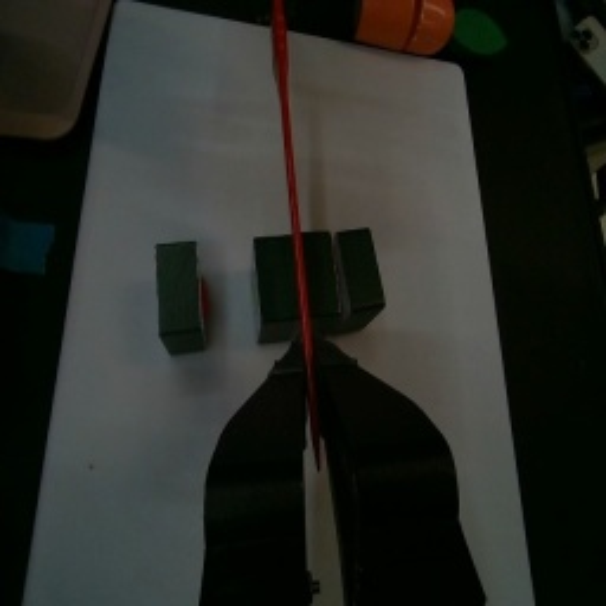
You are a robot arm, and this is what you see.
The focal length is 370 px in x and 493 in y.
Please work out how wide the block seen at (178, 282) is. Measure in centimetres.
about 1.8 centimetres
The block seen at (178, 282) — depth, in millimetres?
about 167 millimetres
